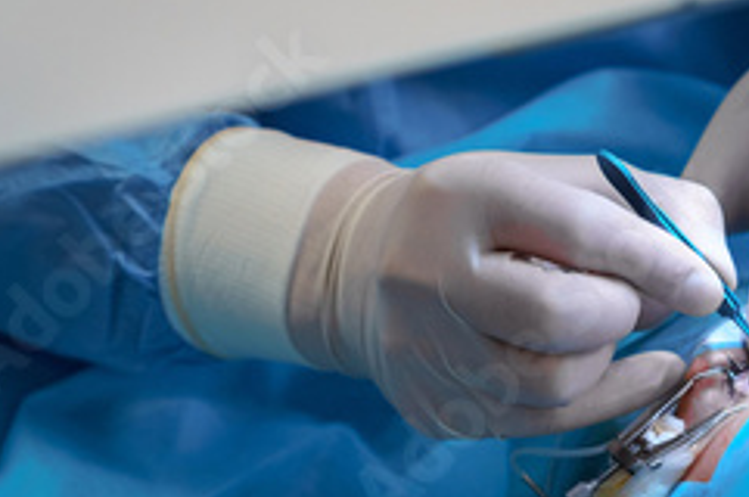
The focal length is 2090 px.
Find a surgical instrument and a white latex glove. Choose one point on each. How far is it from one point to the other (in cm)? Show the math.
Surgical instrument: at (672, 228), depth ≈ 74.2 cm
White latex glove: at (436, 274), depth ≈ 76.2 cm
Difference in the image plane ≈ 8.7 cm
Depth difference = 76.2 − 74.2 = 2.0 cm
Total distance = √(difference in the image plane² + depth difference²) = √(8.7² + 2.0²) = 8.9 cm
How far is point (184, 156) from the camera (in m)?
0.860
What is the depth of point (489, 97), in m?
0.971
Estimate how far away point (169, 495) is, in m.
0.833
